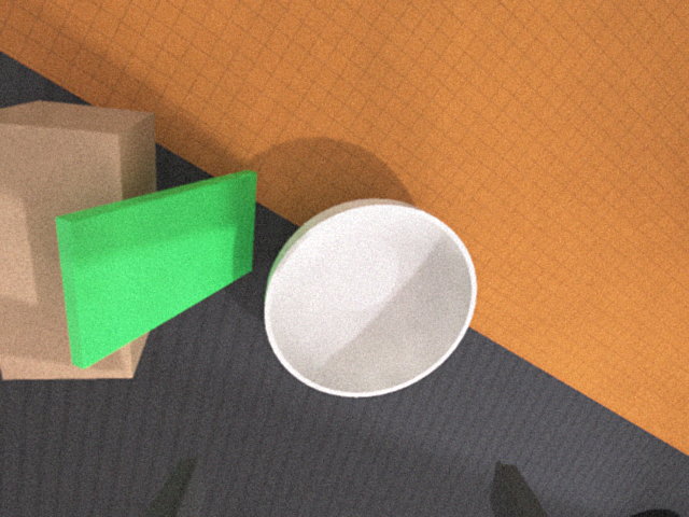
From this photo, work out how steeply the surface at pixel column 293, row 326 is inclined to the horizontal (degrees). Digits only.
55
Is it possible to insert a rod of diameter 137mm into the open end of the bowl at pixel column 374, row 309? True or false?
false
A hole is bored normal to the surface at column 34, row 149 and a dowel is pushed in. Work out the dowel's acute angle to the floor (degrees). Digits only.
90
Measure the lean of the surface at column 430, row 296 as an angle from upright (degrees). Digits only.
40
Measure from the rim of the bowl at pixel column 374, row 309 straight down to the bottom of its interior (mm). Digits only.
37
